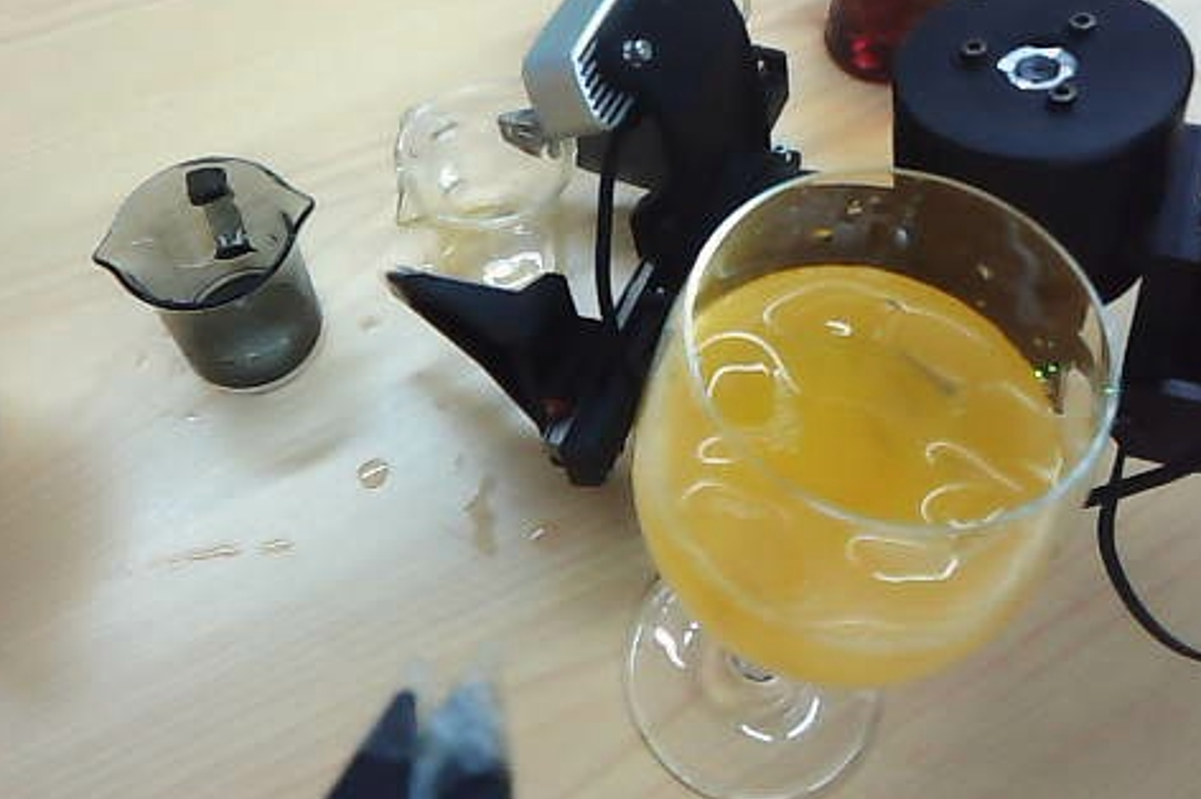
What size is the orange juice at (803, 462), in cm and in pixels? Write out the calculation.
Real span ≈ 7.0 cm
Opposite edges: (639, 416), (1045, 532)
Span in pixels = √((1045 − 639)² + (532 − 416)²) = 422 px
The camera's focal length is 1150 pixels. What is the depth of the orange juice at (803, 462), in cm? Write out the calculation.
Depth = focal length × real span ÷ span in pixels = 1150 × 7.0 ÷ 422 = 19.1 cm
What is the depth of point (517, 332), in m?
0.336
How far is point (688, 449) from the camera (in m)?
0.199
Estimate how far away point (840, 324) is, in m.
0.218
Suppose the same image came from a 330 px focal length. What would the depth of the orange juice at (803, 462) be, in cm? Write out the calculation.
Depth = focal length × real span ÷ span in pixels = 330 × 7.0 ÷ 422 = 5.5 cm
